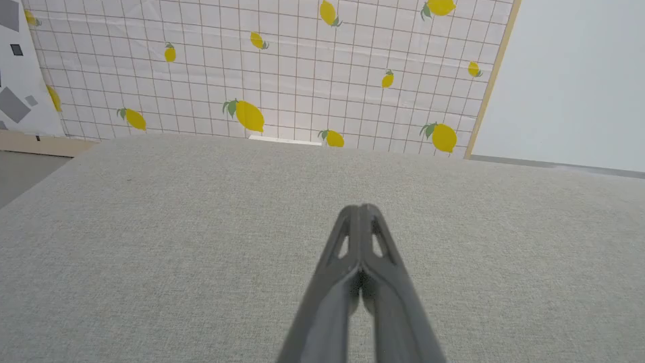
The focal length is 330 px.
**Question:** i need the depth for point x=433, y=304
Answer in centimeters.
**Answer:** 25.5 cm.

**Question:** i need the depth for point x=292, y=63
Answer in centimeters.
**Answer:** 92.6 cm.

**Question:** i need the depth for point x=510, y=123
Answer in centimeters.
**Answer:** 112.5 cm.

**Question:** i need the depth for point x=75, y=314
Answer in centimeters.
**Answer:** 23.7 cm.

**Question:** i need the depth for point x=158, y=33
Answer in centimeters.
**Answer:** 90.9 cm.

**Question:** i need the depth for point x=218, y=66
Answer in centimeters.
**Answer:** 94.4 cm.

